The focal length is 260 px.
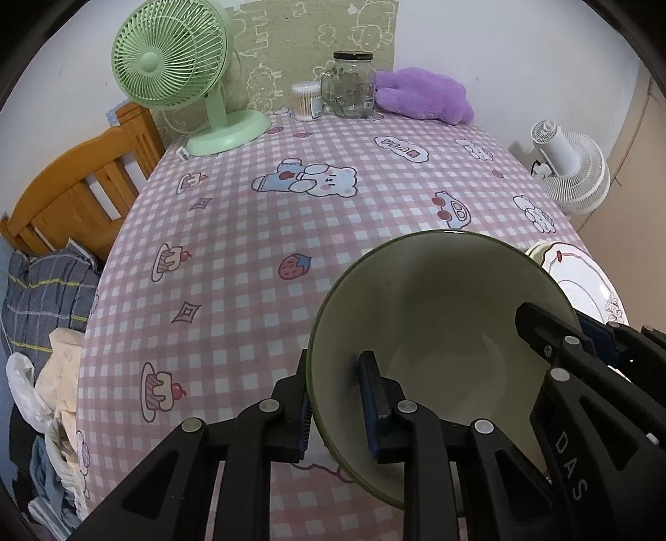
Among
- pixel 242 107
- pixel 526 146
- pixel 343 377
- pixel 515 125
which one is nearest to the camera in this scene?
pixel 343 377

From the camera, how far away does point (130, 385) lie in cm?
16.7

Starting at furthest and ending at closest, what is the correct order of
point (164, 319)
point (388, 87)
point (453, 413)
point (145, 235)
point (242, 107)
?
point (242, 107) → point (388, 87) → point (145, 235) → point (164, 319) → point (453, 413)

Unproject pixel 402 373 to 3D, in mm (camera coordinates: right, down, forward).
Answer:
(38, 47, 138)

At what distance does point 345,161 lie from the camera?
0.323 m

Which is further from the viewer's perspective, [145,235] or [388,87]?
[388,87]

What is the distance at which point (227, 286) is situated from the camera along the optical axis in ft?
0.724

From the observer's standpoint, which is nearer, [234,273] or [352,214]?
[234,273]

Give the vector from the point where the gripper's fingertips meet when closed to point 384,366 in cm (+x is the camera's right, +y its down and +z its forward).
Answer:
(2.7, 0.7, 0.4)

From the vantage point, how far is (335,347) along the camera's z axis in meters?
0.103

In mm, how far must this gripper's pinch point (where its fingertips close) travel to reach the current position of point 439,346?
62

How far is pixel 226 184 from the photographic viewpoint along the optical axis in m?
0.304

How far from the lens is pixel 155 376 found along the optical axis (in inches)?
6.90

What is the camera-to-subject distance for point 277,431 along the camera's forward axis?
0.069 m

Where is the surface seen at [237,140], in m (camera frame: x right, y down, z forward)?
(-0.168, -0.258, 0.359)

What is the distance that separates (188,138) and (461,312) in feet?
1.754

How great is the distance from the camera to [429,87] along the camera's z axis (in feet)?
1.210

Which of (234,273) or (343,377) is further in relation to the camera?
(234,273)

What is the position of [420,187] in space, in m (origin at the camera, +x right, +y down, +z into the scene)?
(0.108, -0.131, 0.294)

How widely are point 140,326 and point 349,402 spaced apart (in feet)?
0.731

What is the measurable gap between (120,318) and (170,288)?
7.4 centimetres

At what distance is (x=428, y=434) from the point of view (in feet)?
0.201

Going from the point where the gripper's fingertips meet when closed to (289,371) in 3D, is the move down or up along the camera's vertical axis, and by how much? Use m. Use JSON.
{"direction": "down", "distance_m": 0.025}

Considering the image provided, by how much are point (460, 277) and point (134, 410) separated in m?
0.274

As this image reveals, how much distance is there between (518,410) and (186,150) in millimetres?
547

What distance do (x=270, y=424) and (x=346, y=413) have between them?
37 mm

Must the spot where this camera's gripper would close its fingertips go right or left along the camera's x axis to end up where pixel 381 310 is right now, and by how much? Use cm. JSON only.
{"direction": "right", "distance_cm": 2.3}
